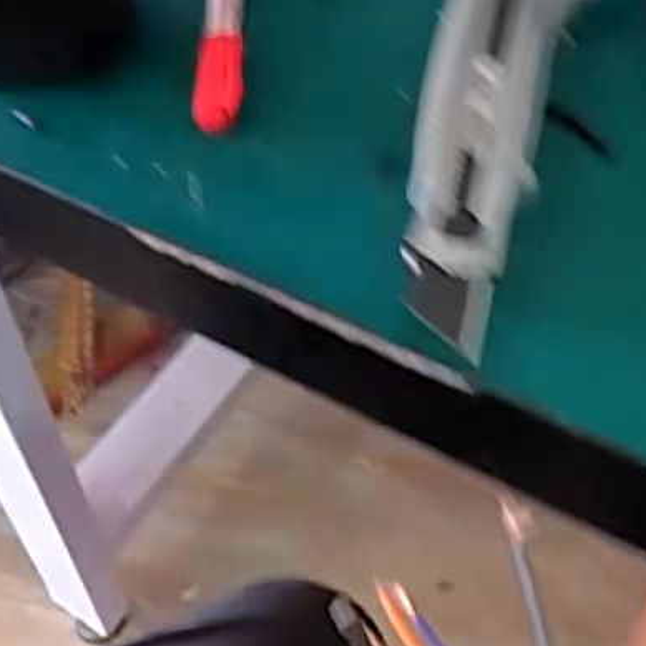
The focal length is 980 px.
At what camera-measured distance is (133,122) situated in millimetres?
302

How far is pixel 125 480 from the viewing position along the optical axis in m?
0.958

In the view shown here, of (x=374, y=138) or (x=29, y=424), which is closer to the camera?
(x=374, y=138)

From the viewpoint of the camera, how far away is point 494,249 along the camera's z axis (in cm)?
24.9

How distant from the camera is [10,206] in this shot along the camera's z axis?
30.4cm

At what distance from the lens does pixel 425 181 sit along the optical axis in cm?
26.4

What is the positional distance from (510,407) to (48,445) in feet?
1.766

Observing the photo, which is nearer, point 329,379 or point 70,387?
point 329,379

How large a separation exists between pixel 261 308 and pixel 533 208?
0.078 m

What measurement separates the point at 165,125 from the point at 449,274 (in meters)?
0.107

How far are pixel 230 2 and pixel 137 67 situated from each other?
0.145 feet

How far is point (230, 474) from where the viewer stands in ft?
3.839

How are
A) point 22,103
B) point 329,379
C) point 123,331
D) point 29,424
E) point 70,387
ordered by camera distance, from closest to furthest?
point 329,379 < point 22,103 < point 29,424 < point 70,387 < point 123,331

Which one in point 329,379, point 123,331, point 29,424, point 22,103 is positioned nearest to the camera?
point 329,379

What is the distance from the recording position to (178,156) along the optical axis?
0.955 ft

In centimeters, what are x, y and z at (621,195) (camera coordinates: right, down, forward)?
(8.2, -3.6, 27.4)

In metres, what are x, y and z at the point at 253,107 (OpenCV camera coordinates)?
(-0.022, -0.068, 0.304)

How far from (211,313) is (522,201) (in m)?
0.093

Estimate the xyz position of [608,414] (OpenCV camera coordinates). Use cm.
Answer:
(6.7, 2.1, 23.5)

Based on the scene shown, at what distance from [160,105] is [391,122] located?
2.86 inches

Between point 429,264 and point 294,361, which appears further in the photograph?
point 294,361

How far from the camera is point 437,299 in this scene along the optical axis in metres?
0.244

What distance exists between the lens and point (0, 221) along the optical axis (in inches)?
12.34
